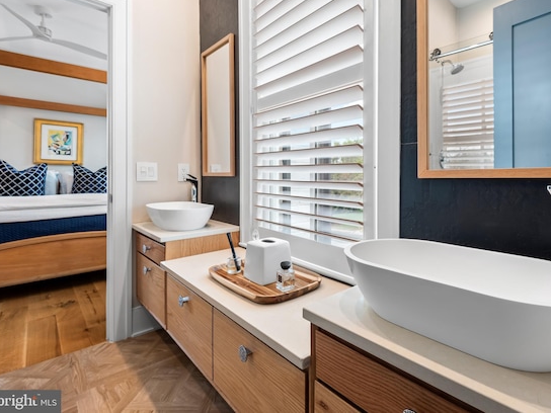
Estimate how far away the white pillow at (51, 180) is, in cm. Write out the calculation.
Endpoints: (52, 170), (51, 195)
Real size ≈ 34.9 cm
Size in the image = √((52 - 51)² + (195 - 170)²) = 25 px
Focal length ≈ 310 px
Distance from the camera = focal length · real size / size in the image = 310 · 34.9 / 25 = 432.8 cm
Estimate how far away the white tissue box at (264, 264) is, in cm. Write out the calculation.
Endpoints: (267, 237), (267, 284)
Real size ≈ 18.6 cm
Size in the image = 284 - 237 = 47 px
Distance from the camera = focal length · real size / size in the image = 310 · 18.6 / 47 = 122.7 cm
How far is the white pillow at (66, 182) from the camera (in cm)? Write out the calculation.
Endpoints: (65, 171), (65, 194)
Real size ≈ 32.5 cm
Size in the image = 194 - 171 = 23 px
Distance from the camera = focal length · real size / size in the image = 310 · 32.5 / 23 = 438.0 cm
